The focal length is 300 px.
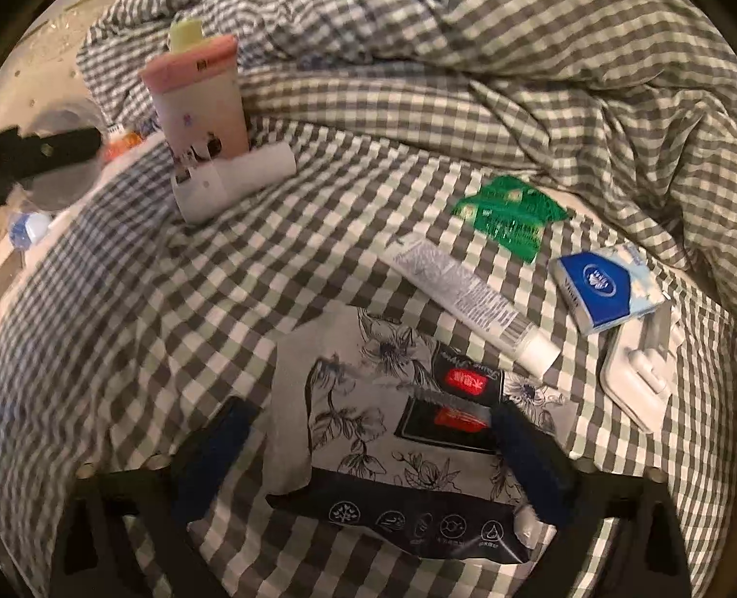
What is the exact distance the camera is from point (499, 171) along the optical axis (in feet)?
0.755

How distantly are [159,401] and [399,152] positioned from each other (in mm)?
255

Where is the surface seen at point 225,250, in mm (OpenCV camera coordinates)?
(-92, -32, 176)

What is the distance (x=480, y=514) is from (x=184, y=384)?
0.475 feet

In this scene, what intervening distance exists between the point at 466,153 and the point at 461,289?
15.2cm

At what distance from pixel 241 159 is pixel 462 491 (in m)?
0.248

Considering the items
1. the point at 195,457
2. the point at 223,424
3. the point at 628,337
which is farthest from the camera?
the point at 628,337

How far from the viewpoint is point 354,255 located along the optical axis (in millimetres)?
178

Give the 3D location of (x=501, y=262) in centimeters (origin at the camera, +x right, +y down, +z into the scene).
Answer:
(8.5, -2.4, 17.7)

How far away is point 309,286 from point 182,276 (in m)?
0.082

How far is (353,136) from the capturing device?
251mm

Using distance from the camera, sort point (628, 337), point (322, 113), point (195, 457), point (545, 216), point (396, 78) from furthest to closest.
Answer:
point (322, 113)
point (396, 78)
point (545, 216)
point (628, 337)
point (195, 457)

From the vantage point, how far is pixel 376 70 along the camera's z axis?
221mm

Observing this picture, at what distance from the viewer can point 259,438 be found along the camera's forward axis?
0.113 metres

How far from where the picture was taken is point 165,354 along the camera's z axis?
0.130m

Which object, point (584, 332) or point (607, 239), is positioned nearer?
point (584, 332)

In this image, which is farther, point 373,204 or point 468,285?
point 373,204

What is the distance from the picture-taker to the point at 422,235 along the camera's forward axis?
18.8cm

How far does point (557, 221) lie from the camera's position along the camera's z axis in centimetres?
19.5

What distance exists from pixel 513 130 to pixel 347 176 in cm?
14.9

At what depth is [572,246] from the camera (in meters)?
0.185

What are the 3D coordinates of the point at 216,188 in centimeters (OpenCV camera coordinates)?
(-10.9, -8.0, 18.4)

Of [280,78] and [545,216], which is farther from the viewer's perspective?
[280,78]
